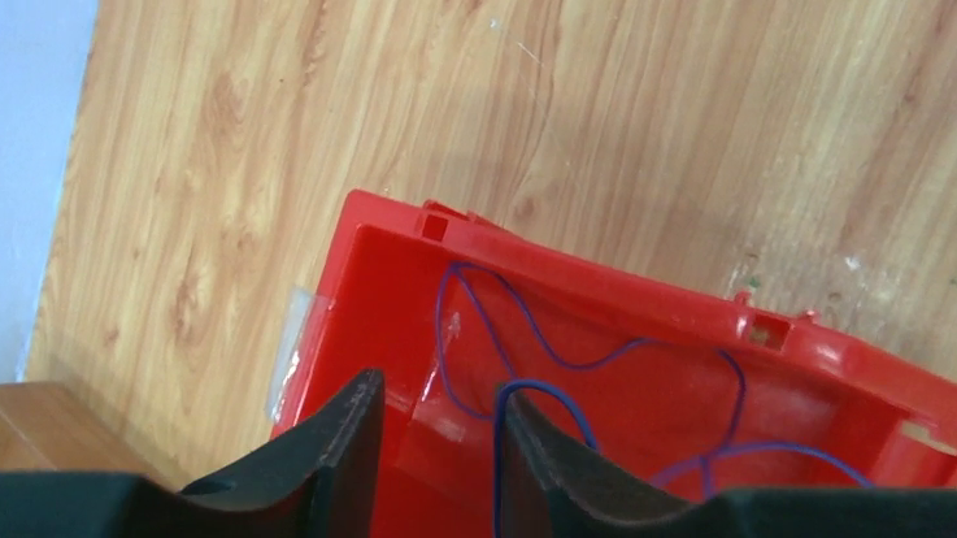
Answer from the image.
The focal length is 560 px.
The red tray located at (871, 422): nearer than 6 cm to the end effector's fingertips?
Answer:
no
